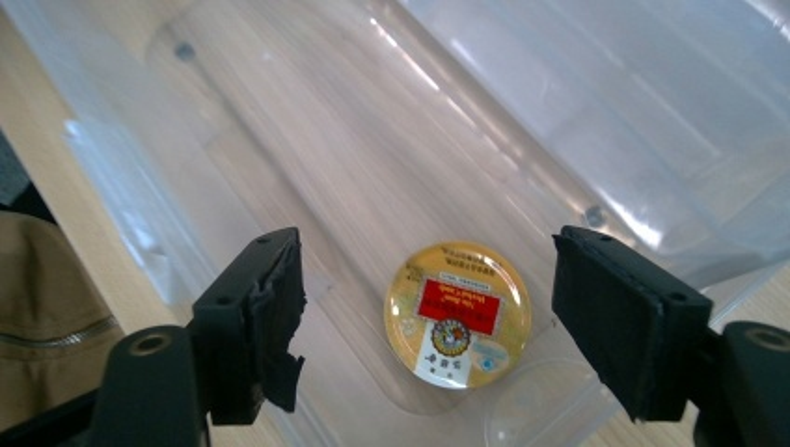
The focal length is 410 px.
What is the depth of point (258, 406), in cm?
7.3
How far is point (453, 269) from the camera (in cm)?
19.5
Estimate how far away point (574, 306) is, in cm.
9.3
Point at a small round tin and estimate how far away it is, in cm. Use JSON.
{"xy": [457, 313], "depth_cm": 19.1}
